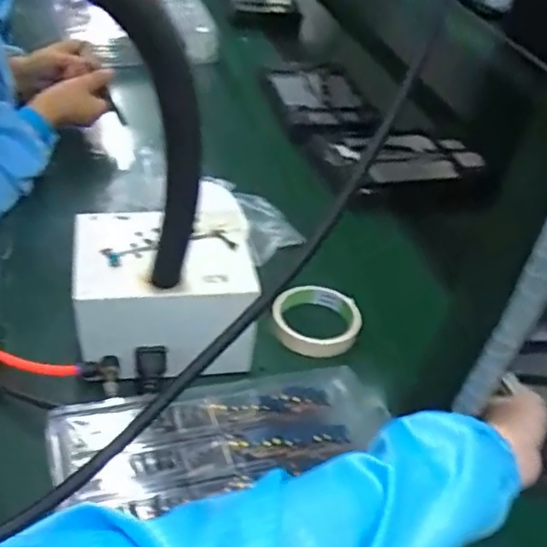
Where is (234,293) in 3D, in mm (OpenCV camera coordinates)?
(-35, 19, 515)

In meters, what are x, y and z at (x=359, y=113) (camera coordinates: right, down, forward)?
(0.131, -0.244, 1.015)

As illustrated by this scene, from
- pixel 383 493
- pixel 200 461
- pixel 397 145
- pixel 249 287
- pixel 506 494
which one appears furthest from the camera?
pixel 397 145

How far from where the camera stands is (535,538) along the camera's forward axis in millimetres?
482

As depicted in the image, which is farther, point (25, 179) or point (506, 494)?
point (25, 179)

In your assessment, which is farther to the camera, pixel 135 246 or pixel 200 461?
pixel 135 246

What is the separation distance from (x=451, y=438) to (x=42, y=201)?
597 mm

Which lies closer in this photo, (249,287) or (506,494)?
(506,494)

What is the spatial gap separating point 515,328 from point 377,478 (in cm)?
13.4

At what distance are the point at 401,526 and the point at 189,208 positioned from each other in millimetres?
282

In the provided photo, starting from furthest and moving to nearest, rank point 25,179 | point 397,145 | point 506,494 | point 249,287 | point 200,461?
1. point 397,145
2. point 25,179
3. point 249,287
4. point 200,461
5. point 506,494

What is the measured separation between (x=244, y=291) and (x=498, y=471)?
245 millimetres

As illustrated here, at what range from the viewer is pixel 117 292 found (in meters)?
0.50

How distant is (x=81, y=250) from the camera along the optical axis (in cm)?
53.6

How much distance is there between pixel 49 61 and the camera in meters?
0.92

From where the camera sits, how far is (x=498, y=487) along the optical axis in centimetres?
36.6

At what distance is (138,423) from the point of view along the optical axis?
19.7 centimetres

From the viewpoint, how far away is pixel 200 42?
116.2 centimetres

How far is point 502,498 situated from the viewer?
364mm

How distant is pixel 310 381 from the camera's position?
1.782 ft

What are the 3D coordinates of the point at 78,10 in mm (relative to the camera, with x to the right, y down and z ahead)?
(-380, -497, 1215)

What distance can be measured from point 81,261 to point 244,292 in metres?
0.15

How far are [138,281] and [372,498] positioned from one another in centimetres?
28.1
